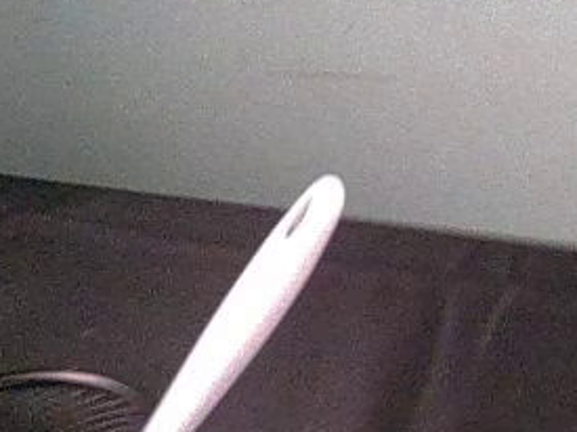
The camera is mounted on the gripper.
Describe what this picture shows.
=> A white handle with a slot near its end rises in front of a dark, cloth-like surface and a plain grey wall, with part of a dark, ridged, curved object at the lower left.
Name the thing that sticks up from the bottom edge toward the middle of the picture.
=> A white utensil handle.
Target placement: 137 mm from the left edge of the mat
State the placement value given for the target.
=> The target placement value is 137 mm.
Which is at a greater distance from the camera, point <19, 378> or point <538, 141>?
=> Point <538, 141>.
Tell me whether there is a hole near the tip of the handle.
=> Yes, there is.
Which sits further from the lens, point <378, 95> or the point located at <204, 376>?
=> Point <378, 95>.
